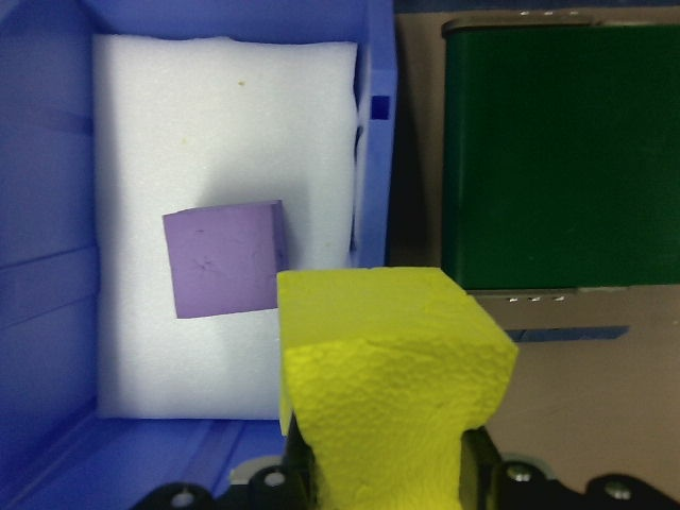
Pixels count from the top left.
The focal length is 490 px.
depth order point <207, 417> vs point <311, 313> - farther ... Point <207, 417>
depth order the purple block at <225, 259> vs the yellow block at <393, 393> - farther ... The purple block
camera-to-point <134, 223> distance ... 33.2 centimeters
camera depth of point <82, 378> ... 33.0 centimeters
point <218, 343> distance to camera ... 34.3 centimeters
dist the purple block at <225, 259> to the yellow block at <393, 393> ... 17.7 centimeters
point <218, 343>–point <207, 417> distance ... 5.4 centimeters
